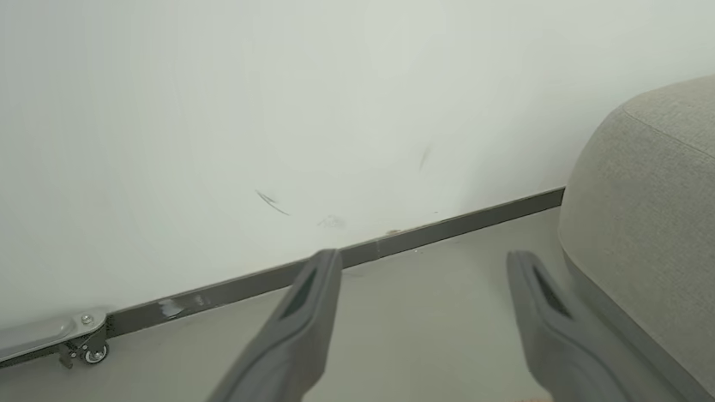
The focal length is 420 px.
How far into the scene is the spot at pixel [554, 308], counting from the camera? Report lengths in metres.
0.077 m
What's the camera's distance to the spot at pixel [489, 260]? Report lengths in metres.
0.773 m
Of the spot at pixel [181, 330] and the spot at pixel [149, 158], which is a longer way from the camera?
the spot at pixel [181, 330]
